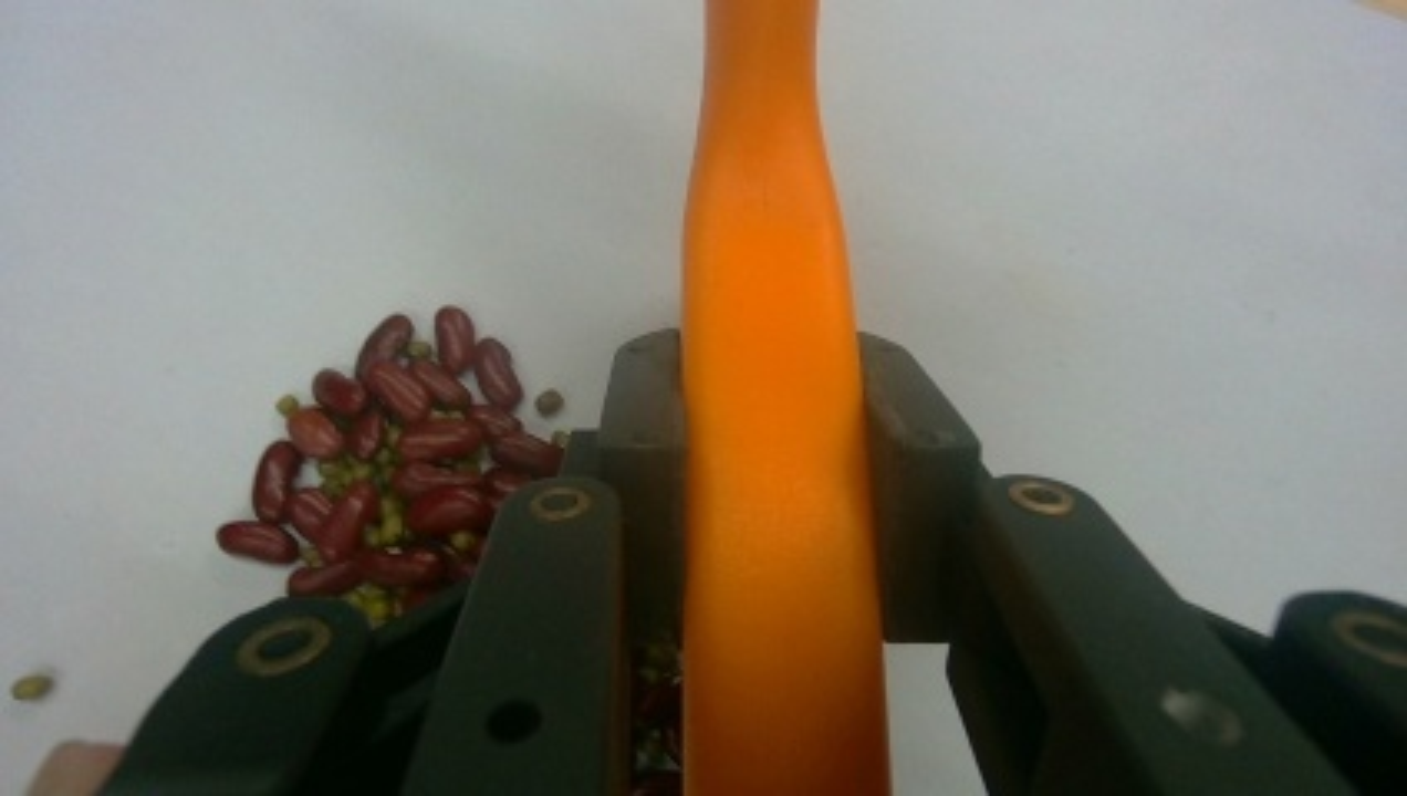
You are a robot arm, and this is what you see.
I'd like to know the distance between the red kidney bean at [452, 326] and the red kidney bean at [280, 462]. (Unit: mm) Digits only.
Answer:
42
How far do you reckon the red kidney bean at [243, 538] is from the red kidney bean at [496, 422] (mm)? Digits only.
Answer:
51
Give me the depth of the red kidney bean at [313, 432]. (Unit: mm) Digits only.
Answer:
141
